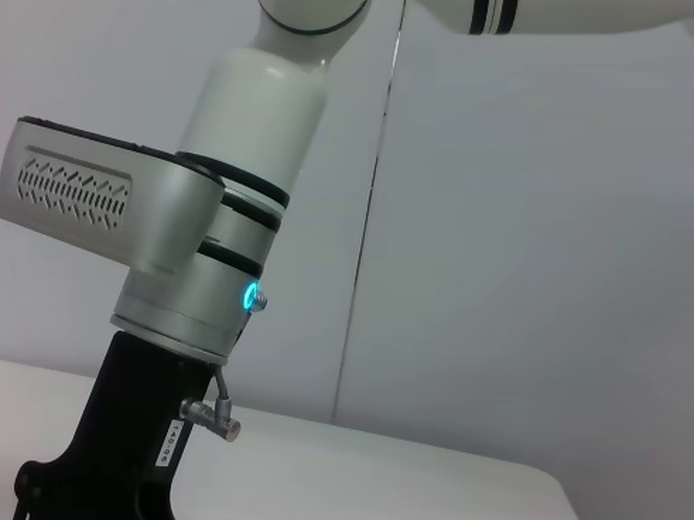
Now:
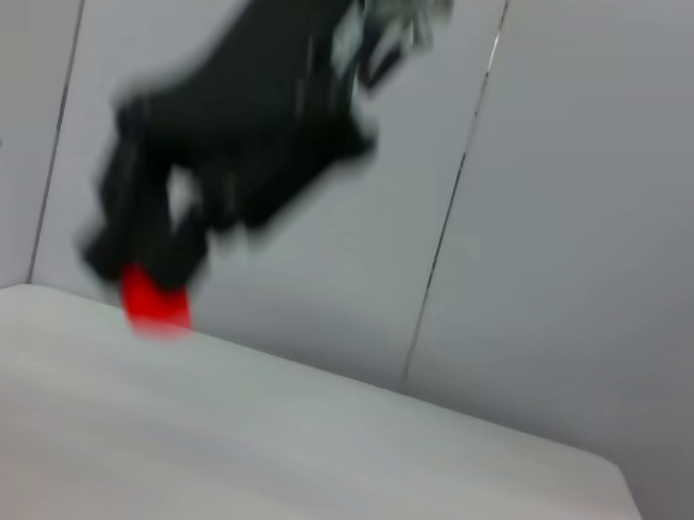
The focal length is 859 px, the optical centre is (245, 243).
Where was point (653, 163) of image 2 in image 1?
[557, 172]
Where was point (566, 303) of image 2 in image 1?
[486, 318]
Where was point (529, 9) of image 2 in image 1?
[424, 27]
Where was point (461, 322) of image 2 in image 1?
[385, 347]
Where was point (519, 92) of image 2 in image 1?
[422, 111]
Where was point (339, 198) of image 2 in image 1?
hidden
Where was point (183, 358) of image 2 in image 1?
hidden
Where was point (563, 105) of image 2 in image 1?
[465, 121]
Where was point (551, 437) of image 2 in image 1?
[484, 453]
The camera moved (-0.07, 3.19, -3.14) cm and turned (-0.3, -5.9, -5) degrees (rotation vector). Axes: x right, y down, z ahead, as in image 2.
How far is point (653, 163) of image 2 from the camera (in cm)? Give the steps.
In image 1: (557, 172)
Lens distortion: small
Corrected for the turn = (557, 172) rotated by (0.3, 5.9, 5) degrees = (667, 197)
Shift in y = 197 - 163 = 34 px
Pixels from centre = 197 - 243 = -46 px
Depth = (focal length * move down - pixels from centre * move ahead) / shift = (859 * 3.19 - (-46) * (-3.14)) / 34 = (2740.21 - 144.44) / 34 = 2595.77 / 34 = 76.3 cm
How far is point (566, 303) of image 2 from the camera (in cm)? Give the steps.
In image 1: (486, 318)
Lens distortion: small
Corrected for the turn = (486, 318) rotated by (0.3, 5.9, 5) degrees = (577, 341)
Shift in y = 341 - 303 = 38 px
Pixels from centre = 341 - 243 = 98 px
Depth = (focal length * move down - pixels from centre * move ahead) / shift = (859 * 3.19 - 98 * (-3.14)) / 38 = (2740.21 - (-307.72)) / 38 = 3047.93 / 38 = 80.2 cm
